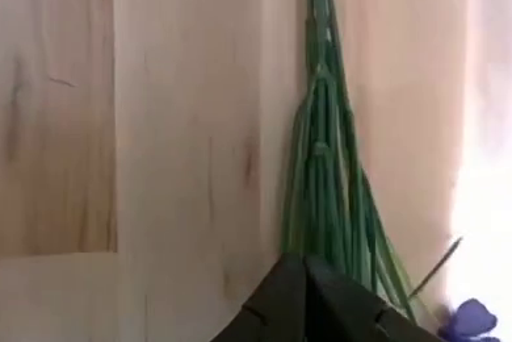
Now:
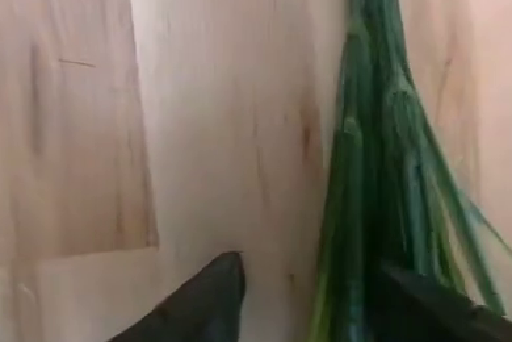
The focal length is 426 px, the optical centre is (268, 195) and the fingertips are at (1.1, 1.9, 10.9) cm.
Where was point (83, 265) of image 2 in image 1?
[44, 264]
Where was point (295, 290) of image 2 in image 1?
[229, 288]
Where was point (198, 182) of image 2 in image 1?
[158, 197]
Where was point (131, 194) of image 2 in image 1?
[98, 203]
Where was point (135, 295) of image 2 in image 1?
[91, 294]
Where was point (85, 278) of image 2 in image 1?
[45, 277]
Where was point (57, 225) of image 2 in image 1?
[22, 227]
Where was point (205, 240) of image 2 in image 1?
[159, 247]
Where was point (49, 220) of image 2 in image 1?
[15, 221]
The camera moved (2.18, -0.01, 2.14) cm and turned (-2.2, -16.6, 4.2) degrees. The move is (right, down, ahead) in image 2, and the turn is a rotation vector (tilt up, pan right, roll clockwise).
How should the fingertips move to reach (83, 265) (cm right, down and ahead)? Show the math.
In image 1: (44, 264)
Lens distortion: small
With the camera's turn undone = (44, 264) rotated by (2.2, 16.6, -4.2) degrees = (189, 252)
Disparity in x = 189 - 83 = 106 px
Pixels from centre = 189 - 268 = -79 px
Depth = (focal length * move right - pixels from centre * move ahead) / disparity = (426 * 2.18 - (-79) * 2.14) / 106 = (928.68 - (-169.06)) / 106 = 1097.74 / 106 = 10.4 cm
Right of the camera = (x - centre x) * depth / focal length = (83 - 268) * 10.4 / 426 = -4.5 cm
Down from the camera = (y - centre y) * depth / focal length = (265 - 195) * 10.4 / 426 = 1.7 cm
From the fingertips = (right, down, depth) - fingertips = (-4.5, 1.7, 10.4) - (1.1, 1.9, 10.9) = (-5.6, -0.2, -0.5) cm
Between the fingers? no
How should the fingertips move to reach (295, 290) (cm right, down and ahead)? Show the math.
In image 1: (229, 288)
Lens distortion: small
With the camera's turn undone = (229, 288) rotated by (2.2, 16.6, -4.2) degrees = (360, 270)
Disparity in x = 360 - 295 = 65 px
Pixels from centre = 360 - 268 = 92 px
Depth = (focal length * move right - pixels from centre * move ahead) / disparity = (426 * 2.18 - 92 * 2.14) / 65 = (928.68 - 196.88) / 65 = 731.8 / 65 = 11.3 cm
Right of the camera = (x - centre x) * depth / focal length = (295 - 268) * 11.3 / 426 = 0.7 cm
Down from the camera = (y - centre y) * depth / focal length = (290 - 195) * 11.3 / 426 = 2.5 cm
From the fingertips = (right, down, depth) - fingertips = (0.7, 2.5, 11.3) - (1.1, 1.9, 10.9) = (-0.4, 0.6, 0.4) cm
Between the fingers? yes
